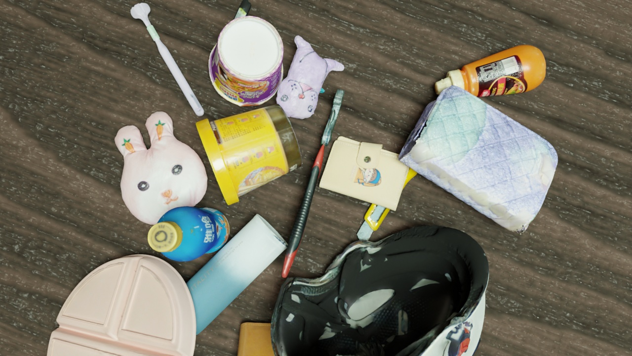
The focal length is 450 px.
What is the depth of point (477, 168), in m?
0.591
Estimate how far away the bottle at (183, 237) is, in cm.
55.1
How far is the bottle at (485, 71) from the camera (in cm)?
65.5
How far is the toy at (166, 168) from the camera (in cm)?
64.2
